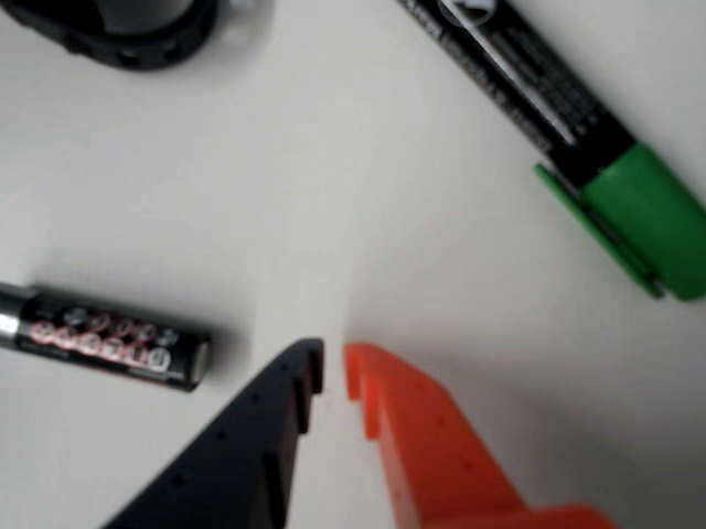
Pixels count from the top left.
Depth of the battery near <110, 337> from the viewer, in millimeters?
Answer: about 114 mm
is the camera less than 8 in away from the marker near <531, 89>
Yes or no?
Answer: yes
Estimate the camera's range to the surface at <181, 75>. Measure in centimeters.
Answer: about 11.9 cm
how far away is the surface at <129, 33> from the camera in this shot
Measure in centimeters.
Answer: about 11.3 cm
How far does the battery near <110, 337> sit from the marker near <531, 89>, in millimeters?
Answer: about 58 mm
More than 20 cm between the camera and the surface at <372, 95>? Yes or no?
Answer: no
